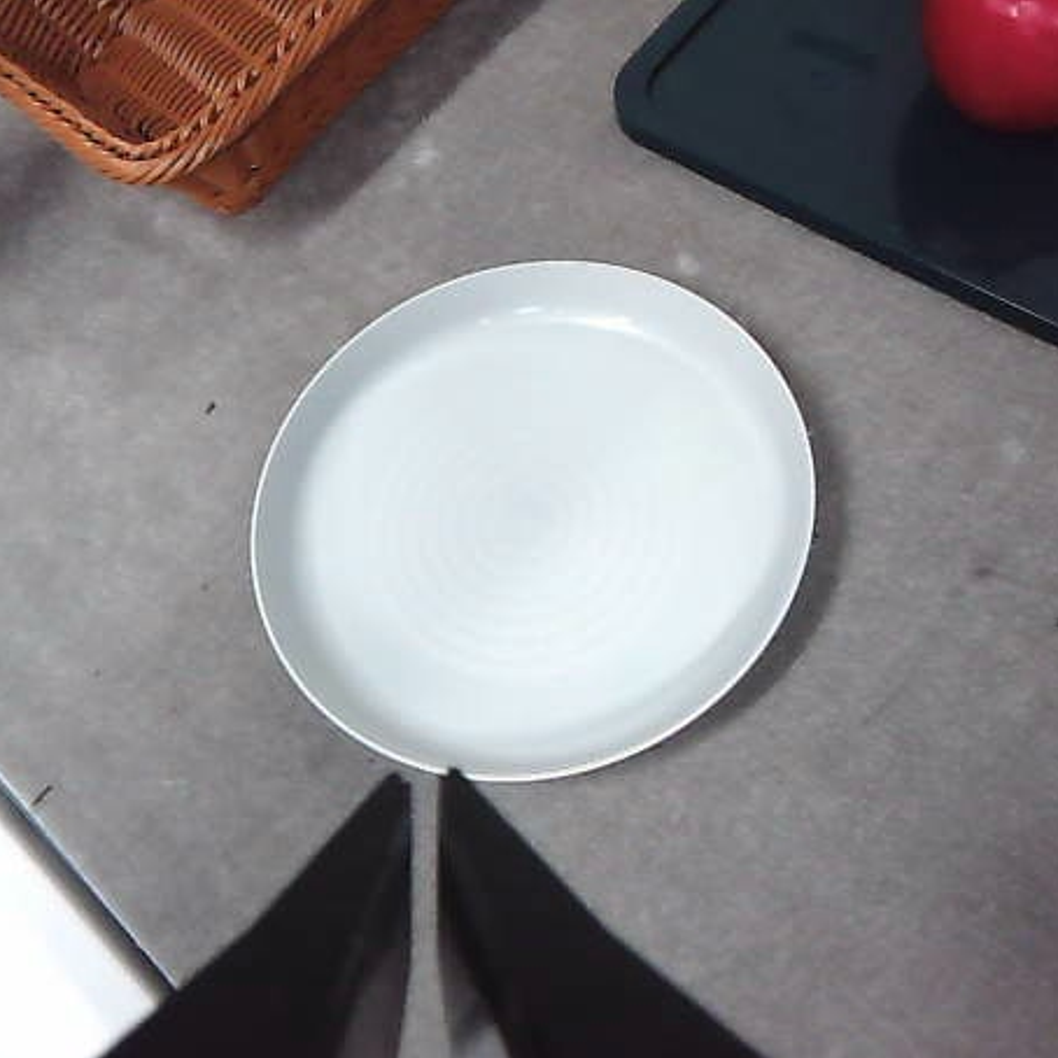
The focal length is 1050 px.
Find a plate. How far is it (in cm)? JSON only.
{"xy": [534, 518], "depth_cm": 35.5}
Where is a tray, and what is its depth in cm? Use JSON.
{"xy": [821, 138], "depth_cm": 37.9}
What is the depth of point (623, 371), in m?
0.365
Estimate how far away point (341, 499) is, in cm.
37.8
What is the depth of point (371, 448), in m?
0.383
